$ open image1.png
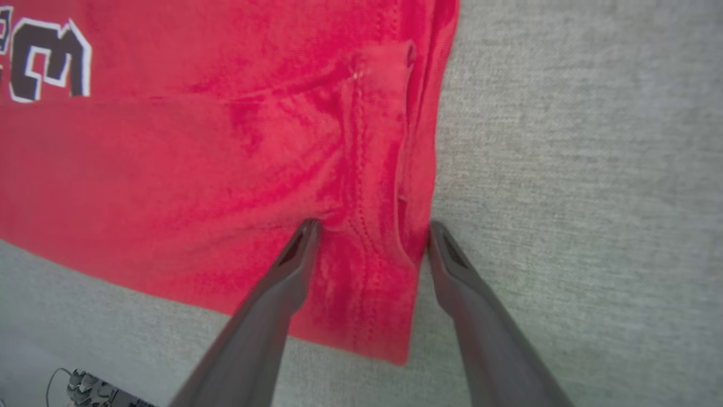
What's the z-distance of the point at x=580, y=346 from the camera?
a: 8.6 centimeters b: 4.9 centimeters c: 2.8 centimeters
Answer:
a
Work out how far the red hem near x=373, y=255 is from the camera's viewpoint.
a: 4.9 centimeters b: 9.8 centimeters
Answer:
b
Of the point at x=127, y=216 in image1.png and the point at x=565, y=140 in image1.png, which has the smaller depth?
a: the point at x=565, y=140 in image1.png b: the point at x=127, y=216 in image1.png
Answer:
a
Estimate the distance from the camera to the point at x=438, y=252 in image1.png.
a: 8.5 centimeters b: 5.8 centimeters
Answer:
a
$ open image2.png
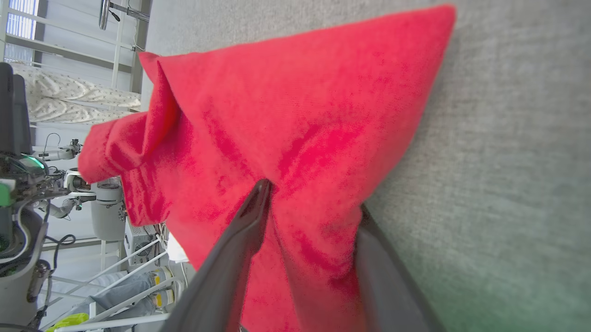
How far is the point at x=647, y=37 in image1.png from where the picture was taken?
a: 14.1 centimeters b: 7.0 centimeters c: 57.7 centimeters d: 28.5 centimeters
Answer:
b
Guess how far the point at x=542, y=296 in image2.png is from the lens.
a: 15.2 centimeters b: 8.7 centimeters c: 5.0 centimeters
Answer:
c
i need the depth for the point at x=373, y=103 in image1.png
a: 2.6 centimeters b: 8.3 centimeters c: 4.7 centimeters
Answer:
b
